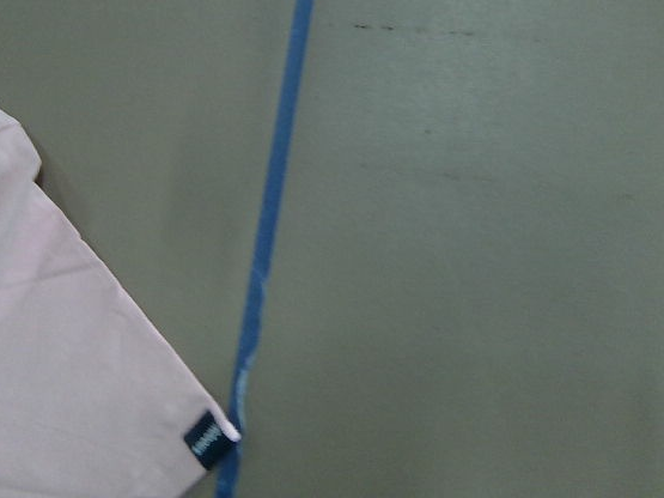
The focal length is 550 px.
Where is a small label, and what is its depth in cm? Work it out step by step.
Position in the image: (205, 438)
Edges: (194, 427), (223, 456)
Size in the image = √((223 − 194)² + (456 − 427)²) = 41 px
Real size ≈ 2.0 cm
Distance from the camera = focal length × real size ÷ size in the image = 550 × 2.0 ÷ 41 = 26.8 cm
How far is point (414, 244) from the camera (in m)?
0.281
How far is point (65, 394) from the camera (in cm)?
28.6
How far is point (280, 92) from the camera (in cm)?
30.8
